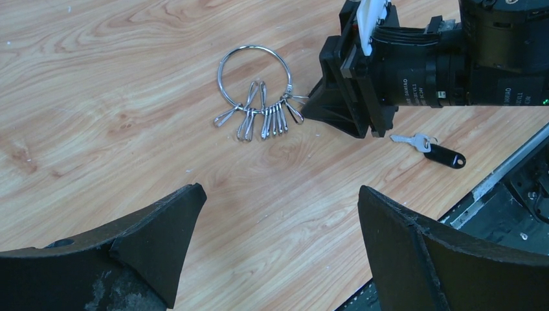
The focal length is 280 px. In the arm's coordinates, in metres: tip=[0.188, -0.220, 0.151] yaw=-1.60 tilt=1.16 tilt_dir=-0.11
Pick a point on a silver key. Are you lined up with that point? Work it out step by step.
Silver key: pixel (420, 140)
Where the gripper would land, going straight down: (250, 210)
Offset right in the image ≈ 0.204 m
Offset up in the image ≈ 0.089 m
Image right, in the arm's axes = (cos(yaw), sin(yaw)) = (cos(-1.60), sin(-1.60)) = (-0.029, -1.000)
Image up, in the arm's axes = (-sin(yaw), cos(yaw)) = (1.000, -0.029)
Move = offset right × image right + offset up × image up = 0.204 × (-0.029, -1.000) + 0.089 × (1.000, -0.029) = (0.083, -0.207) m
New position = tip + move = (0.188, -0.220) + (0.083, -0.207) = (0.271, -0.427) m
Distance to move = √(0.083² + (-0.207)²) = 0.223 m
Lined up (within 0.02 m)? 0.223 ≥ 0.02, so no
